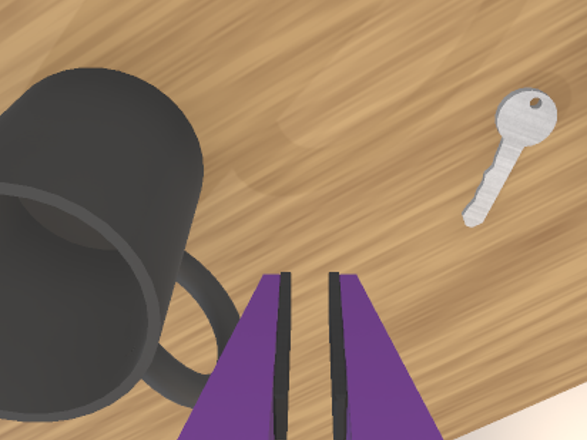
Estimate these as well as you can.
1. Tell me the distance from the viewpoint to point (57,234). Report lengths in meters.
0.261 m.
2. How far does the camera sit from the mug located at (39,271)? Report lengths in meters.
0.242 m.
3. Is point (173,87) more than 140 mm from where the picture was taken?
Yes.
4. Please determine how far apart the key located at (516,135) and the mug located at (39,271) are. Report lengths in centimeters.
16.3 cm.
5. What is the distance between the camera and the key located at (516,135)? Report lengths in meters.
0.242 m.
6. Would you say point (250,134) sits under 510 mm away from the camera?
Yes.
